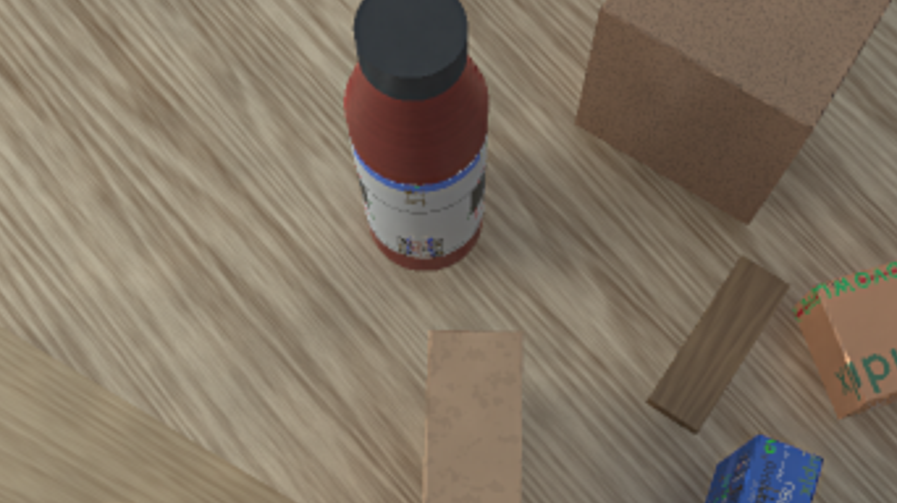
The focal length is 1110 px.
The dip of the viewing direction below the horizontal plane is 70 degrees.
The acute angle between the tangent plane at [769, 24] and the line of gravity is 90 degrees.
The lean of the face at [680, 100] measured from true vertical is 0 degrees.
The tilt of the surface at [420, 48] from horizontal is 0 degrees.
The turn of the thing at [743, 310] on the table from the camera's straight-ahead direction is 37 degrees.
